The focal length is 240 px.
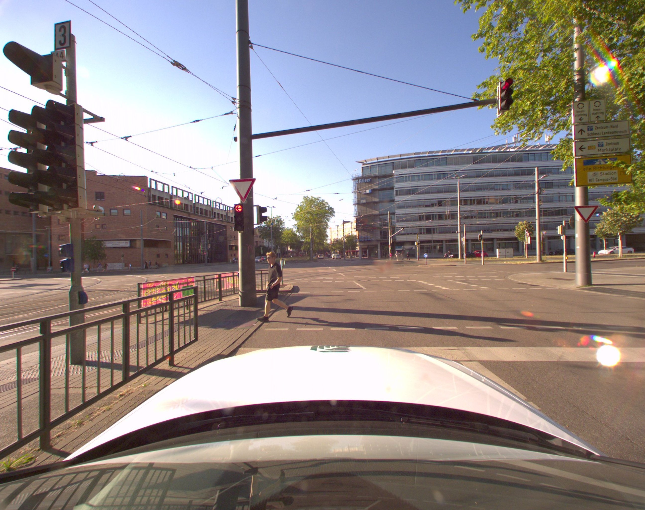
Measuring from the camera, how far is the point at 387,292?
31.7ft

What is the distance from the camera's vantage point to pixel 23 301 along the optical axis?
34.5ft

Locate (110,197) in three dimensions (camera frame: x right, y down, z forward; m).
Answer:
(-46.94, -11.89, 52.30)

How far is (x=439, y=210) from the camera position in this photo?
2296 inches

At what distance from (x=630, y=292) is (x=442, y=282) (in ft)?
20.4

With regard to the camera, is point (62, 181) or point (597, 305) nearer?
point (62, 181)

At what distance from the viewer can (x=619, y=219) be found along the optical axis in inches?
1023

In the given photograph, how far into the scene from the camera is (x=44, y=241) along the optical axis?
55.2 m

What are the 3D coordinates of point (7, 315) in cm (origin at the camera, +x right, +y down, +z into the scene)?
(-1021, 195, 771)

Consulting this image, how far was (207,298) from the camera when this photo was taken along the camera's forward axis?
972cm

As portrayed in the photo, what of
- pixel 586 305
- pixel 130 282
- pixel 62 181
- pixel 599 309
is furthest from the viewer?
pixel 130 282

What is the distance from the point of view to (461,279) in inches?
554

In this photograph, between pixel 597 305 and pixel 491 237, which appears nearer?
pixel 597 305

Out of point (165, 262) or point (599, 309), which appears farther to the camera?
point (165, 262)

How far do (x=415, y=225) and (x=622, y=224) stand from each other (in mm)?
35011

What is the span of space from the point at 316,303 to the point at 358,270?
1496cm

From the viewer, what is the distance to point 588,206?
399 inches

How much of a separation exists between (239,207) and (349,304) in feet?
14.8

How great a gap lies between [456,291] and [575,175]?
7.05 m

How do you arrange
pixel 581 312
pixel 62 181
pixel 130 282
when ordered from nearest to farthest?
pixel 62 181, pixel 581 312, pixel 130 282

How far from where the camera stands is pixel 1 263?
5106 cm

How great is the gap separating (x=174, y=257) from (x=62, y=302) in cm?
5851

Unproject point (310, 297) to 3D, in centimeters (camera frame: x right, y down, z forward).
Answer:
(-62, 158, 890)
